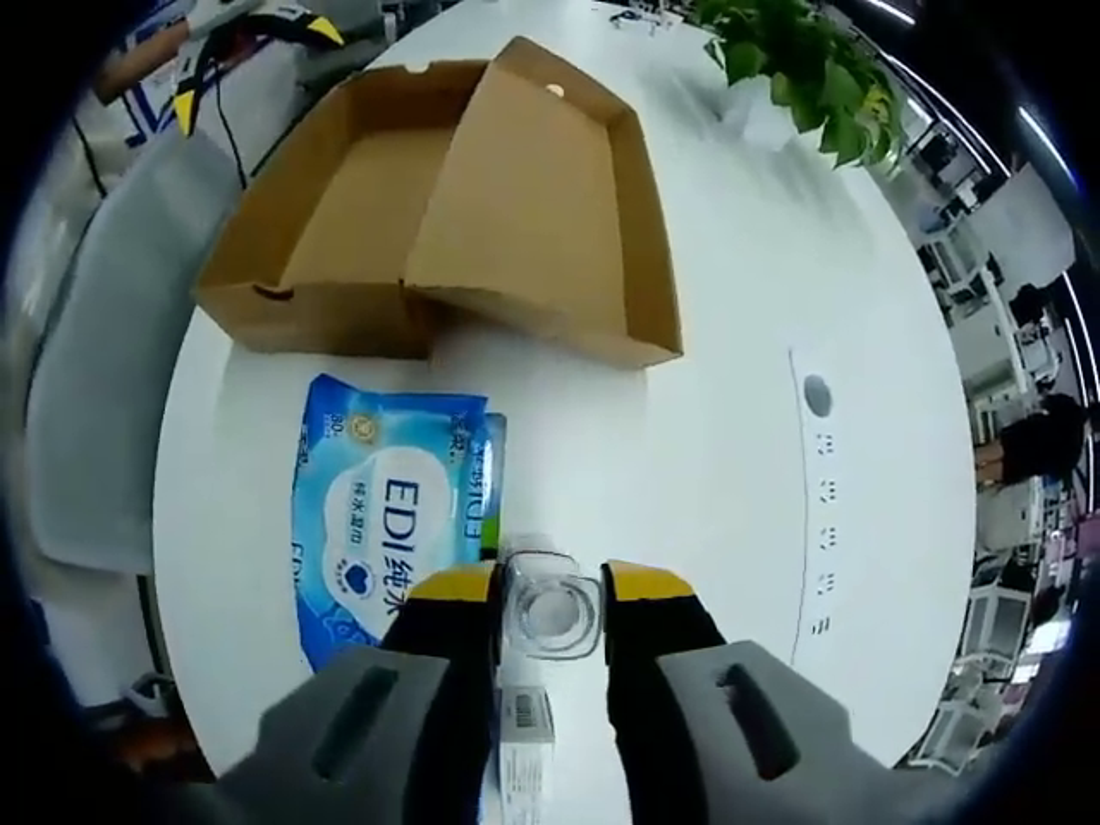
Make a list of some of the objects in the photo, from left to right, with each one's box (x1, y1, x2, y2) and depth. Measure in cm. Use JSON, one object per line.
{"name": "open brown cardboard box", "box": [196, 38, 682, 366], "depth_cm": 20.4}
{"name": "blue wet wipes package", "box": [292, 375, 486, 670], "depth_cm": 16.8}

